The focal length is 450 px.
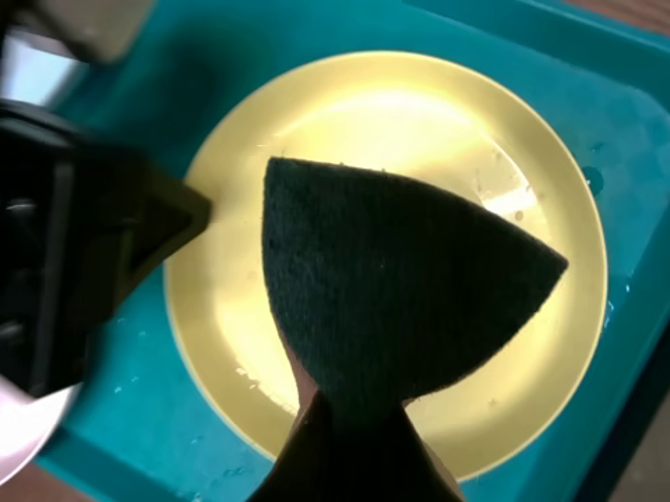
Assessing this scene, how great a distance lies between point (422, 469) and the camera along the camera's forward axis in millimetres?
61

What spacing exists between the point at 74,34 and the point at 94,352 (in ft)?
0.602

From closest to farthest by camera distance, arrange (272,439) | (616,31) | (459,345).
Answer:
(459,345) < (616,31) < (272,439)

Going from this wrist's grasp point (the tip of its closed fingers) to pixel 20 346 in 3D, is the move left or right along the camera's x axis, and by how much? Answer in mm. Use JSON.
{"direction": "left", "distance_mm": 82}

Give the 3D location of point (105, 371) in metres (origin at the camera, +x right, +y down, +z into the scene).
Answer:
(-0.123, 0.065, 0.247)

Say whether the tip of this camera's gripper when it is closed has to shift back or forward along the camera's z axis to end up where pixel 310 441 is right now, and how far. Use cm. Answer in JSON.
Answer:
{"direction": "back", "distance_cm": 2.5}

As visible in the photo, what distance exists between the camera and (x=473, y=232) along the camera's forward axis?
0.266 ft

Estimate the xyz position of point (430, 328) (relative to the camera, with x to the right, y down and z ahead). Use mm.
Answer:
(17, 14, 79)

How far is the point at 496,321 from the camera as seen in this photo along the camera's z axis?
8.1 centimetres

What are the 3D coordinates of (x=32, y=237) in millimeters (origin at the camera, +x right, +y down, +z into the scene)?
(-70, -3, 108)

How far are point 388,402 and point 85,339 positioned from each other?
8.5cm

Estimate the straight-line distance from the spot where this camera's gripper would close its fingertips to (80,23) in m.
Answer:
0.115

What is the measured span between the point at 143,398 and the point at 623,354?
231 mm

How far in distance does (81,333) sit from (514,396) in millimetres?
163

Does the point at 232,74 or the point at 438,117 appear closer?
the point at 438,117

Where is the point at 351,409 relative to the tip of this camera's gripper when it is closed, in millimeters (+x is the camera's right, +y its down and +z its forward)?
(-1, -7, -16)

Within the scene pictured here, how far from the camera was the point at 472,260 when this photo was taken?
8.1cm

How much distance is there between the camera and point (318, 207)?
85 mm

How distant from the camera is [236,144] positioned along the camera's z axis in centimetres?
20.9

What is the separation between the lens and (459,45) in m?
0.195

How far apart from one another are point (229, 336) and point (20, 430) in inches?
4.95

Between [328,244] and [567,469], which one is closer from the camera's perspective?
[328,244]

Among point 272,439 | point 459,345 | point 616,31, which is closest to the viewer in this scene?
point 459,345

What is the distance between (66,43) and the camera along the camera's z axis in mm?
117

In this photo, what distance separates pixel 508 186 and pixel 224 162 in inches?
5.03

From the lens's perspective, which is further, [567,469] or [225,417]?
[225,417]

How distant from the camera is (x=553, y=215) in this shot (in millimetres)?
186
